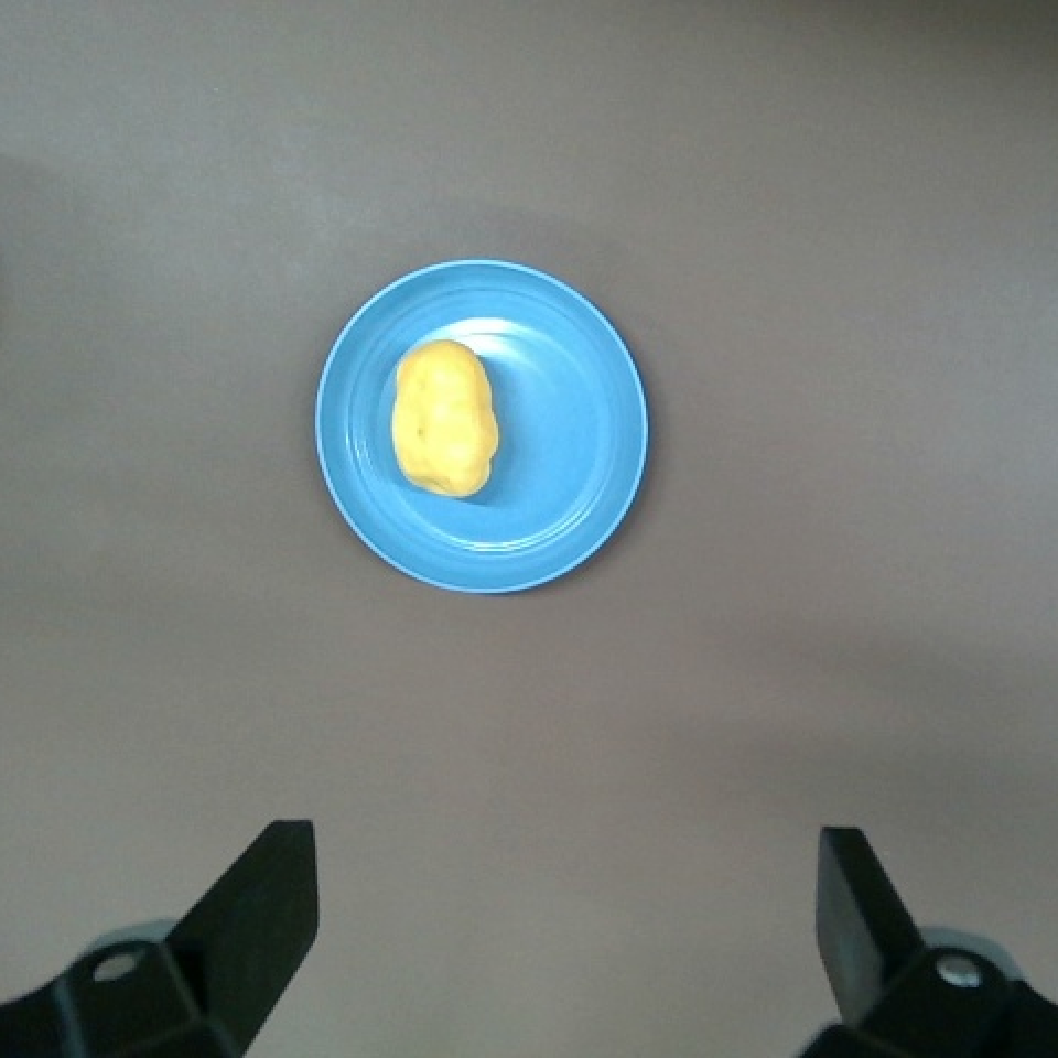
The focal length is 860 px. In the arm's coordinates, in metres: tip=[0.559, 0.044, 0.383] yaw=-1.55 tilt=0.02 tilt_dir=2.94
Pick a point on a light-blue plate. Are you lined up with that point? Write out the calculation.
Light-blue plate: pixel (569, 397)
Where the gripper would land: (611, 545)
Error right in the picture ≈ -0.024 m
Error up in the picture ≈ 0.093 m
Picture right, in the arm's axes = (cos(yaw), sin(yaw)) = (cos(-1.55), sin(-1.55)) = (0.021, -1.000)
Picture up, in the arm's axes = (-sin(yaw), cos(yaw)) = (1.000, 0.021)
Move = error right · picture right + error up · picture up = -0.024 · (0.021, -1.000) + 0.093 · (1.000, 0.021) = (0.092, 0.026) m
New position = tip + move = (0.559, 0.044) + (0.092, 0.026) = (0.651, 0.070) m
Length of the move = √(0.092² + 0.026²) = 0.096 m
Lined up (within 0.02 m)? 0.096 ≥ 0.02, so no
